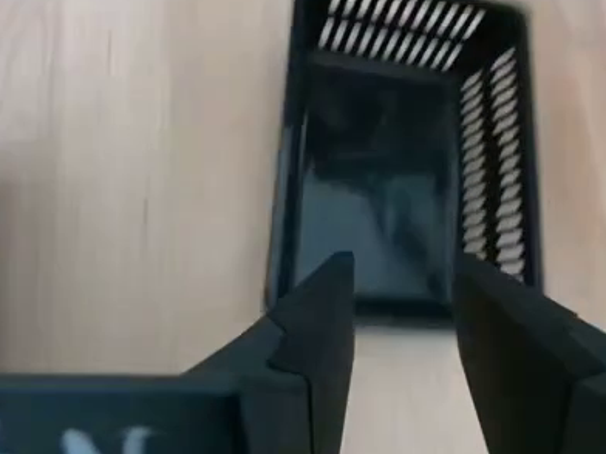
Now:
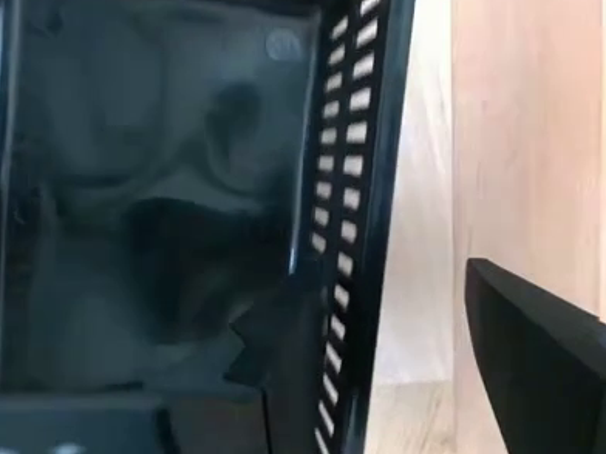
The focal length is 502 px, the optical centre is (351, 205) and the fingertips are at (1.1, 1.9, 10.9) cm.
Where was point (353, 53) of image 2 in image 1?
[491, 94]
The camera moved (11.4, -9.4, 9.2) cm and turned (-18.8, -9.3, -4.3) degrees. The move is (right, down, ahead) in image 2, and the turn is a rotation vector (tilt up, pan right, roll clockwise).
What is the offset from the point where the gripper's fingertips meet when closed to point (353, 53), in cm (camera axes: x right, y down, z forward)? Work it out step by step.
Same point in image 1: (491, 94)
Lens distortion: small
With the camera's turn undone = (491, 94) rotated by (18.8, 9.3, 4.3) degrees = (630, -98)
Parallax in x = 630 - 353 = 277 px
Pixels from centre = 630 - 351 = 279 px
Depth = (focal length · move right - pixels from centre · move ahead) / parallax = (502 · 11.4 - 279 · 9.2) / 277 = (5722.8 - 2566.8) / 277 = 3156 / 277 = 11.4 cm
Right of the camera = (x - centre x) · depth / focal length = (353 - 351) · 11.4 / 502 = 0.0 cm
Down from the camera = (y - centre y) · depth / focal length = (53 - 205) · 11.4 / 502 = -3.5 cm
From the fingertips = (right, down, depth) - fingertips = (0.0, -3.5, 11.4) - (1.1, 1.9, 10.9) = (-1.1, -5.4, 0.5) cm
Between the fingers? no
